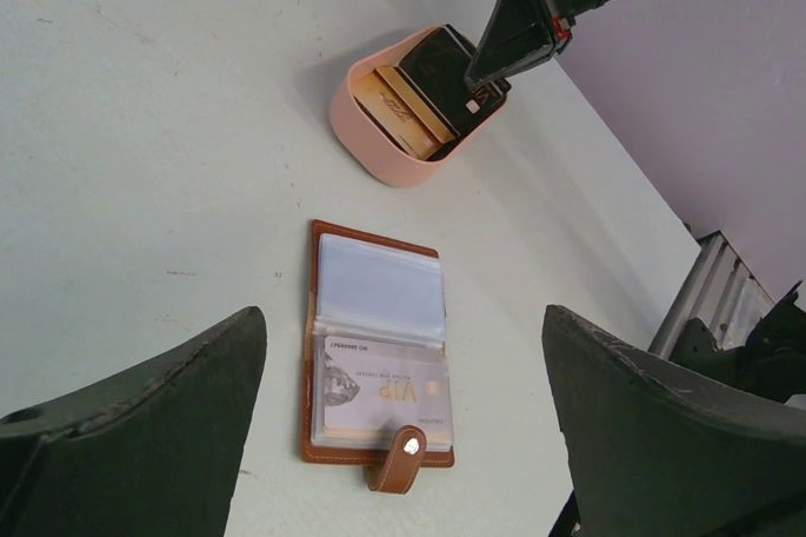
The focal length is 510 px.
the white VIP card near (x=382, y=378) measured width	5.9 cm
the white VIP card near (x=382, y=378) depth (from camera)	31.3 cm
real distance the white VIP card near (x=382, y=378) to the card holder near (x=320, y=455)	5.9 cm
